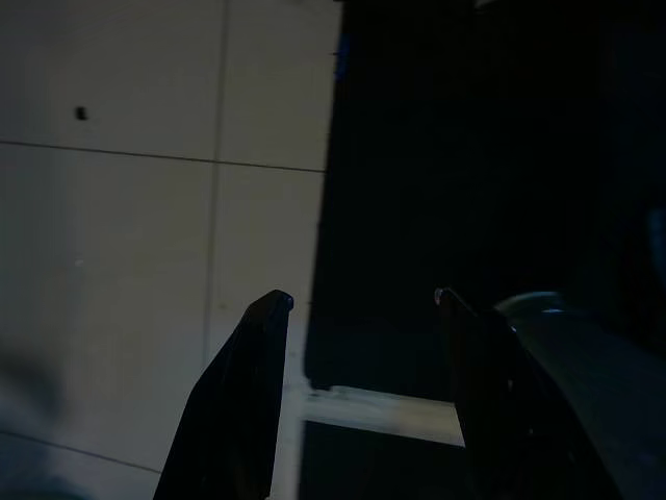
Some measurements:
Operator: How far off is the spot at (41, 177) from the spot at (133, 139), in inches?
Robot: Straight line: 8in.
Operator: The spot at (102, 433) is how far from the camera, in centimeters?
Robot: Estimated at 82cm.
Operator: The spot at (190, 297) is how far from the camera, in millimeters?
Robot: Roughly 757mm.
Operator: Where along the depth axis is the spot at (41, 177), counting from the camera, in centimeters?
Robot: Roughly 81cm.
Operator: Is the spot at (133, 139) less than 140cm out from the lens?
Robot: Yes.
